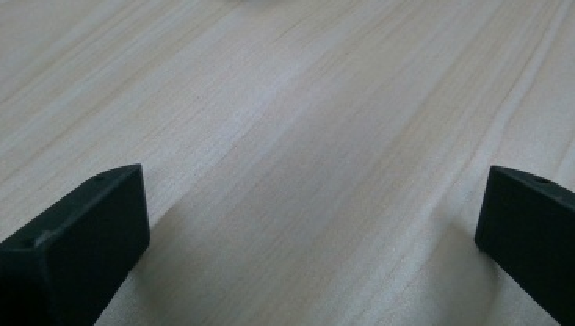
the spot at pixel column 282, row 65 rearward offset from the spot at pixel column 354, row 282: 31 millimetres
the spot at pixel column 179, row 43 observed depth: 129 millimetres
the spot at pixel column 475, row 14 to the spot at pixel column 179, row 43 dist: 121 millimetres
